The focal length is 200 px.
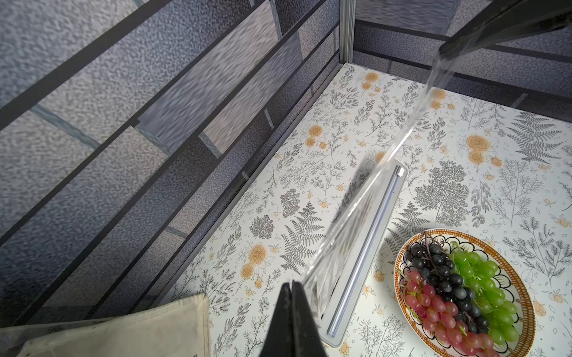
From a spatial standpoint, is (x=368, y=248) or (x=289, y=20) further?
(x=289, y=20)

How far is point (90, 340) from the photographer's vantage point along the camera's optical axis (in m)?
0.21

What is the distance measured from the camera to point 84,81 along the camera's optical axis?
25.1 centimetres

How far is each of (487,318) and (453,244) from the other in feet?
0.37

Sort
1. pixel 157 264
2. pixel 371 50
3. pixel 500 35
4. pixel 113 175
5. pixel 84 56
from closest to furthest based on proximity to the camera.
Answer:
1. pixel 500 35
2. pixel 84 56
3. pixel 113 175
4. pixel 157 264
5. pixel 371 50

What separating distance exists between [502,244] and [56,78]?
741 mm

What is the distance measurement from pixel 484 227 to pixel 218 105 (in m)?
0.60

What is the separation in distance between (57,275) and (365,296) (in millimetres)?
521

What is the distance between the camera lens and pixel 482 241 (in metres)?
0.37

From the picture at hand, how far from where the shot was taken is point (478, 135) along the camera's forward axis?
0.50m

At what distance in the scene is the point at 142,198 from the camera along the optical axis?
1.216 ft

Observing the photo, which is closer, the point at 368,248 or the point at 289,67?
the point at 368,248

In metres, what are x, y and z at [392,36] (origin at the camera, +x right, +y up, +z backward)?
(0.321, 0.411, -0.624)

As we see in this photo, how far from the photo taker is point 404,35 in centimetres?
60.1

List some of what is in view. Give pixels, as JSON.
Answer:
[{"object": "plate", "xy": [527, 308]}, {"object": "plastic wrap", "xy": [340, 240]}]

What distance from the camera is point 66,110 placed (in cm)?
24.8

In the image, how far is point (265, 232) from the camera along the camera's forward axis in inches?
19.54

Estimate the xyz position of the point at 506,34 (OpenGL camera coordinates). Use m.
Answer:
(0.142, 0.088, -0.131)
